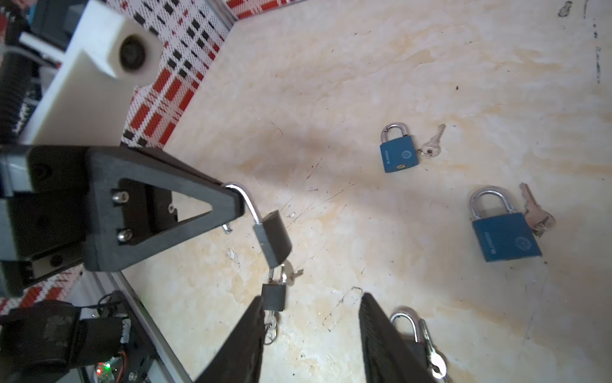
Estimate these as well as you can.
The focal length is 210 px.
**Which direction, right or left, should a viewer glance to move from the large grey padlock at (268, 228) over to the key at (540, 221) in this picture?**
right

**Which side of the large grey padlock at (268, 228) is the midpoint between the shackle at (494, 190) and the large grey padlock at (268, 228), left or right?**
right

